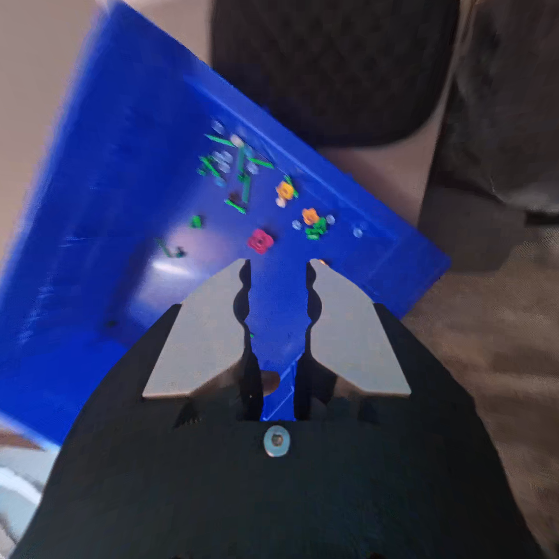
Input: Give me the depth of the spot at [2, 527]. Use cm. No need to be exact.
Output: The z-distance from the camera to the spot at [2, 527] is 36 centimetres.
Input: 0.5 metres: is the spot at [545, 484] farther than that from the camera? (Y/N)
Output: Y
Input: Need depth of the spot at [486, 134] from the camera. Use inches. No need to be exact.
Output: The spot at [486, 134] sits 8 inches from the camera.
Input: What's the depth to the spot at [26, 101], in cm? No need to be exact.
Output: From the lens, the spot at [26, 101] is about 21 centimetres away.
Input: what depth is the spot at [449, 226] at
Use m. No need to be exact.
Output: In camera coordinates, the spot at [449, 226] has a depth of 0.27 metres.
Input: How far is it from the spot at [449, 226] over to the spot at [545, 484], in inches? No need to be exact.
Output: Between the spot at [449, 226] and the spot at [545, 484], the distance is 75 inches.
